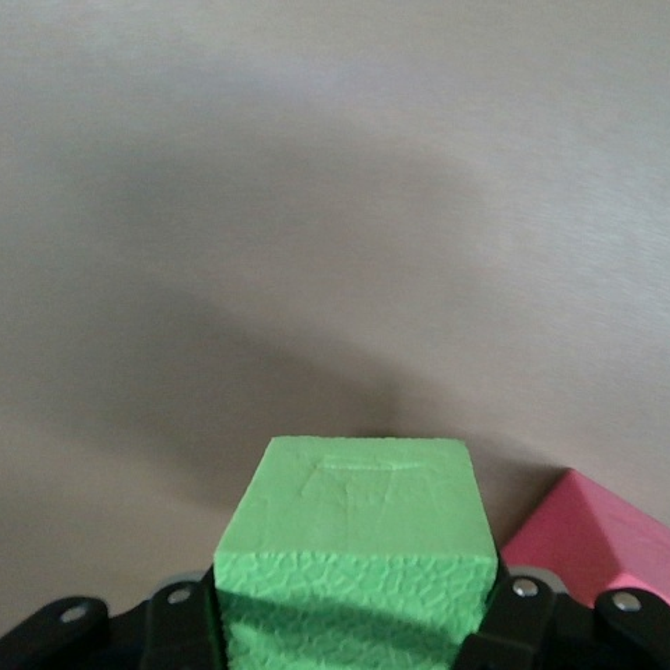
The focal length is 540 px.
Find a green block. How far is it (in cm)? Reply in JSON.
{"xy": [356, 557], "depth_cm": 11.7}
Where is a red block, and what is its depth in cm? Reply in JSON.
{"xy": [588, 536], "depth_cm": 17.6}
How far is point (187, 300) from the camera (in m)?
0.201
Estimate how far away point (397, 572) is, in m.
0.118
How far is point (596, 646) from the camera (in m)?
0.101
